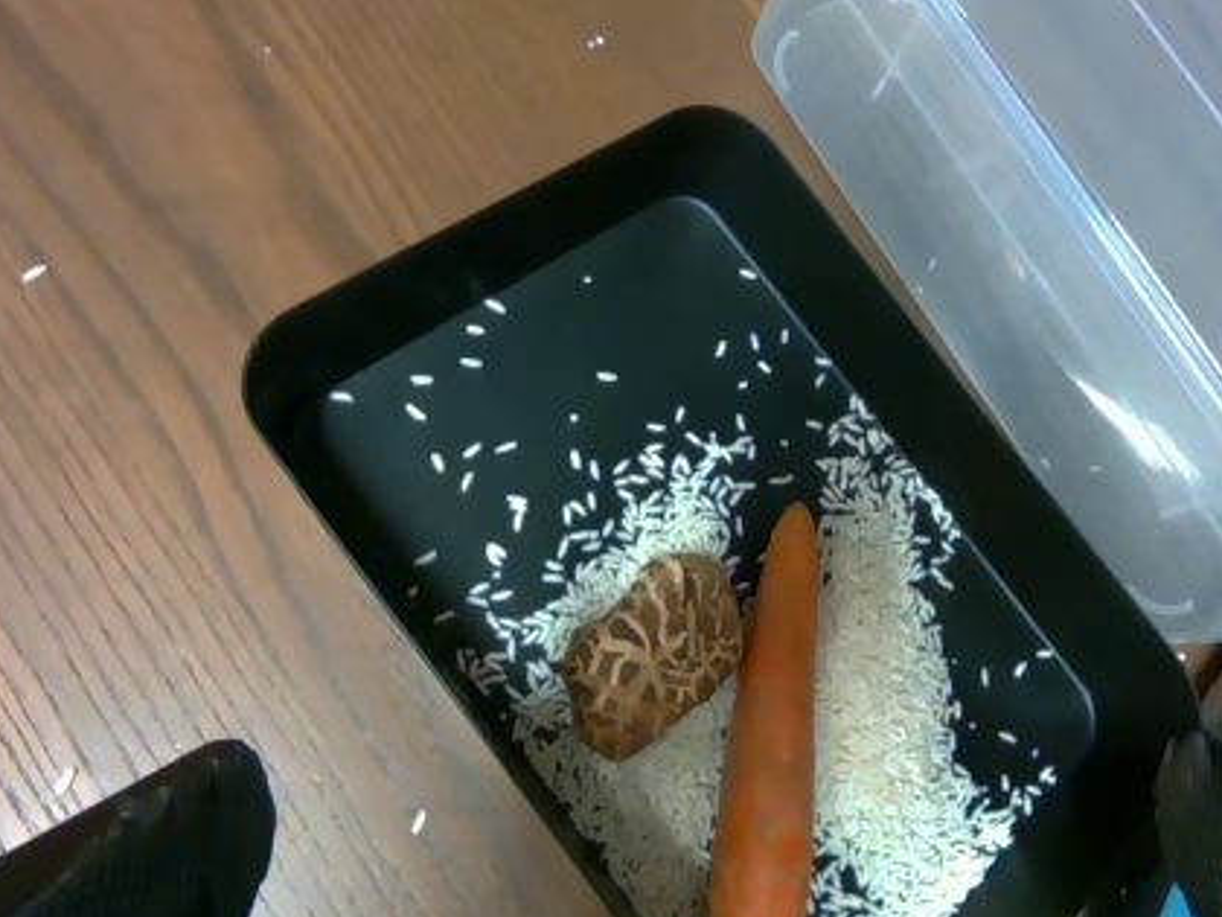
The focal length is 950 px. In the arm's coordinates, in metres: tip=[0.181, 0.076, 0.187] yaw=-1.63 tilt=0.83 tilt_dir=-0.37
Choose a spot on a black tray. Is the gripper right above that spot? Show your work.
Black tray: pixel (685, 208)
Where the gripper would land: (499, 772)
Offset right in the picture ≈ 0.051 m
Offset up in the picture ≈ 0.196 m
Picture right, in the arm's axes = (cos(yaw), sin(yaw)) = (cos(-1.63), sin(-1.63)) = (-0.059, -0.998)
Picture up, in the arm's axes = (-sin(yaw), cos(yaw)) = (0.998, -0.059)
Move = offset right × picture right + offset up × picture up = 0.051 × (-0.059, -0.998) + 0.196 × (0.998, -0.059) = (0.193, -0.062) m
Goal = tip + move = (0.181, 0.076) + (0.193, -0.062) = (0.374, 0.014) m
Length of the move = √(0.193² + (-0.062)²) = 0.203 m
Lined up (within 0.02 m)? 0.203 ≥ 0.02, so no
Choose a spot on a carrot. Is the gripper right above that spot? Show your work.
Carrot: pixel (766, 790)
Where the gripper would land: (499, 772)
Offset right in the picture ≈ 0.073 m
Offset up in the picture ≈ -0.004 m
Picture right, in the arm's axes = (cos(yaw), sin(yaw)) = (cos(-1.63), sin(-1.63)) = (-0.059, -0.998)
Picture up, in the arm's axes = (-sin(yaw), cos(yaw)) = (0.998, -0.059)
Move = offset right × picture right + offset up × picture up = 0.073 × (-0.059, -0.998) + (-0.004) × (0.998, -0.059) = (-0.008, -0.073) m
Goal = tip + move = (0.181, 0.076) + (-0.008, -0.073) = (0.173, 0.003) m
Length of the move = √((-0.008)² + (-0.073)²) = 0.073 m
Lined up (within 0.02 m)? 0.073 ≥ 0.02, so no
